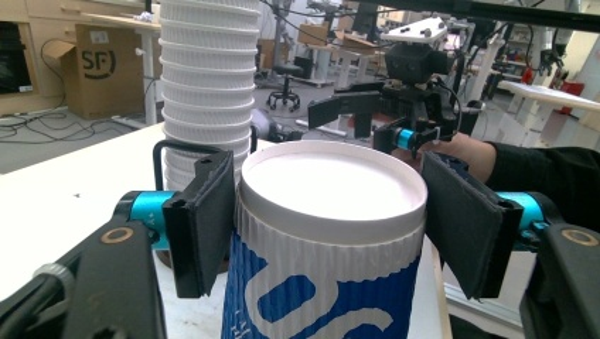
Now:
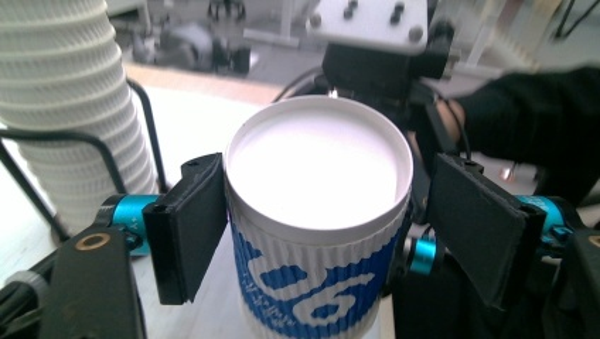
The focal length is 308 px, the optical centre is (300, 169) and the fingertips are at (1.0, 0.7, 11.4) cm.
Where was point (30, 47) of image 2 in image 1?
[211, 84]
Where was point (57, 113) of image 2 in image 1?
[208, 132]
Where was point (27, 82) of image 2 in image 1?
[201, 107]
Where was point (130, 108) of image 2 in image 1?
[247, 143]
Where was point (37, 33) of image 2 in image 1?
[216, 76]
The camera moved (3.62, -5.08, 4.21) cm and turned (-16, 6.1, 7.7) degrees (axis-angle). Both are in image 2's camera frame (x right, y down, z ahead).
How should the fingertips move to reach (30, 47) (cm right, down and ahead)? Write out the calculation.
Same point in image 1: (211, 84)
Lens distortion: small
Corrected for the turn = (211, 84) rotated by (16, -6.1, -7.7) degrees = (141, -7)
Parallax in x = 141 - 30 = 111 px
Pixels from centre = 141 - 300 = -159 px
Depth = (focal length * move right - pixels from centre * move ahead) / parallax = (308 * 3.62 - (-159) * 4.21) / 111 = (1114.96 - (-669.39)) / 111 = 1784.35 / 111 = 16.1 cm
Right of the camera = (x - centre x) * depth / focal length = (30 - 300) * 16.1 / 308 = -14.1 cm
Down from the camera = (y - centre y) * depth / focal length = (47 - 169) * 16.1 / 308 = -6.4 cm
Offset = (right, down, depth) - fingertips = (-14.1, -6.4, 16.1) - (1.0, 0.7, 11.4) = (-15.1, -7.1, 4.7) cm
Between the fingers? no
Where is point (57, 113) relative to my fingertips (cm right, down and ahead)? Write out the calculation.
Same point in image 1: (208, 132)
Lens distortion: small
Corrected for the turn = (208, 132) rotated by (16, -6.1, -7.7) degrees = (152, 53)
Parallax in x = 152 - 57 = 95 px
Pixels from centre = 152 - 300 = -148 px
Depth = (focal length * move right - pixels from centre * move ahead) / parallax = (308 * 3.62 - (-148) * 4.21) / 95 = (1114.96 - (-623.08)) / 95 = 1738.04 / 95 = 18.3 cm
Right of the camera = (x - centre x) * depth / focal length = (57 - 300) * 18.3 / 308 = -14.4 cm
Down from the camera = (y - centre y) * depth / focal length = (113 - 169) * 18.3 / 308 = -3.3 cm
Offset = (right, down, depth) - fingertips = (-14.4, -3.3, 18.3) - (1.0, 0.7, 11.4) = (-15.4, -4.0, 6.9) cm
Between the fingers? no
